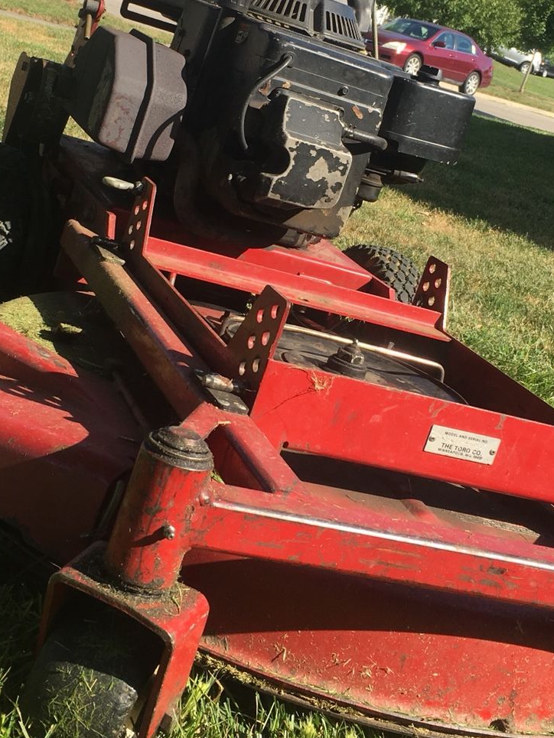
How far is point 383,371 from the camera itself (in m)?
3.79

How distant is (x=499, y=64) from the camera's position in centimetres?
5443

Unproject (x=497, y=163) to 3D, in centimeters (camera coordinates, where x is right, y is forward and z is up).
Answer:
(261, 1500, 243)

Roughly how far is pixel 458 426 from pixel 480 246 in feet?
20.5

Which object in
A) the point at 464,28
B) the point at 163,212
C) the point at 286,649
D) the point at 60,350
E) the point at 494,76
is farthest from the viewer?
the point at 494,76

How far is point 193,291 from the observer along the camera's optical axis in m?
4.03

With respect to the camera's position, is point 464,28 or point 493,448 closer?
point 493,448

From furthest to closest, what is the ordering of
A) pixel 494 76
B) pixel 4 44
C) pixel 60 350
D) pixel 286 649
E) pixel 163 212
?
pixel 494 76 > pixel 4 44 > pixel 163 212 > pixel 60 350 > pixel 286 649

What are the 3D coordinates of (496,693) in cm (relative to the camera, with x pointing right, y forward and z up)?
(45, 270, -66)

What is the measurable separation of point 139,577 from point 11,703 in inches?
16.3

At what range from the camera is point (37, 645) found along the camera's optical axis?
7.68ft

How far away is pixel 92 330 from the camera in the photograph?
357 centimetres

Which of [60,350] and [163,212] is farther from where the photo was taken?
[163,212]

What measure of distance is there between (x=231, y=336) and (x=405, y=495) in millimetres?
613

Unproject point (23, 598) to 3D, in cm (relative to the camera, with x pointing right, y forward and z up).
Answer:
(-56, 281, -50)

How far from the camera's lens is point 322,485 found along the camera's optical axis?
10.6 feet

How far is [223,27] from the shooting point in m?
3.73

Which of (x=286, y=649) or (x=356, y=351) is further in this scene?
(x=356, y=351)

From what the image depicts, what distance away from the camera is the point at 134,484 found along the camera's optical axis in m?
2.21

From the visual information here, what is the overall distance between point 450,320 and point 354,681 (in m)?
3.84

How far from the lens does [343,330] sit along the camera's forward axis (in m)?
4.07

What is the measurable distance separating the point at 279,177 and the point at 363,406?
847mm

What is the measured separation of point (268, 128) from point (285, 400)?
973 millimetres
